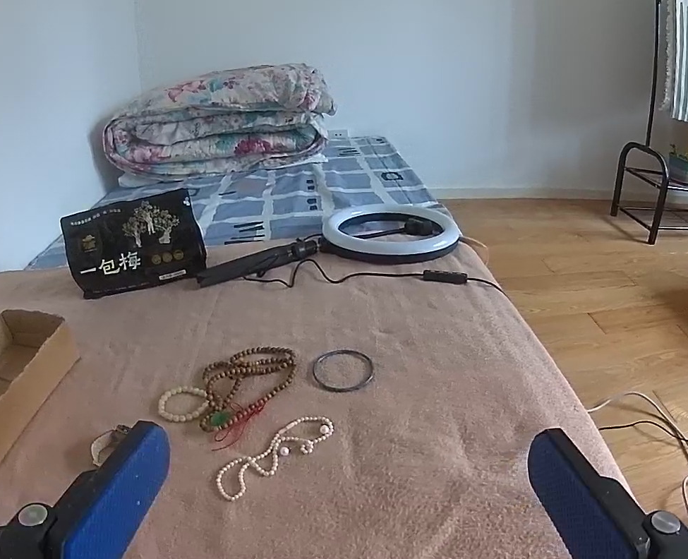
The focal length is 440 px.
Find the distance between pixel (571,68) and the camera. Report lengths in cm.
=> Its depth is about 166.0 cm.
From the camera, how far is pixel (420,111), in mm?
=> Depth: 1752 mm.
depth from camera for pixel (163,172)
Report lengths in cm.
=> 128.6 cm or so.
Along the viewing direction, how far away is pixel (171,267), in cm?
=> I'd estimate 68.1 cm.
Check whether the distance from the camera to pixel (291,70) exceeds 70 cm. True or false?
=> True
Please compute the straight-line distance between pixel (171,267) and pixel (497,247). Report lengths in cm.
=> About 120.2 cm.
